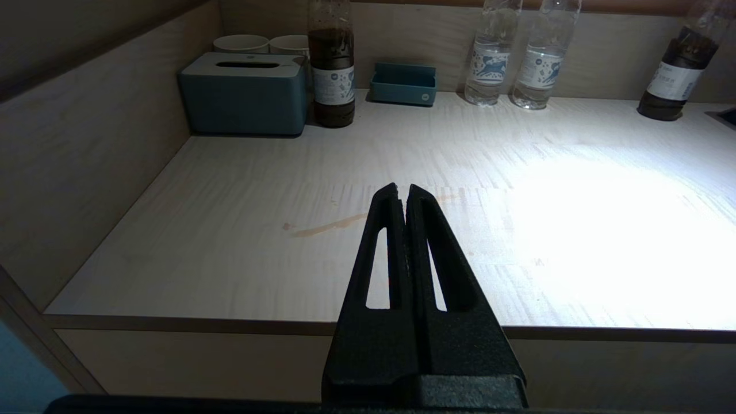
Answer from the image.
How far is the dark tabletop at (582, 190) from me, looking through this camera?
This image doesn't seem to have a dark tabletop in it.
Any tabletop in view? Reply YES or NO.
YES
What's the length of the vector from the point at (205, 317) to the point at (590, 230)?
That's roughly 0.400 metres.
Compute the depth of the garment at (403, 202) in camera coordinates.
I don't see any garment in this image.
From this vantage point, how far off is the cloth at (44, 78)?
I can't spot any cloth.
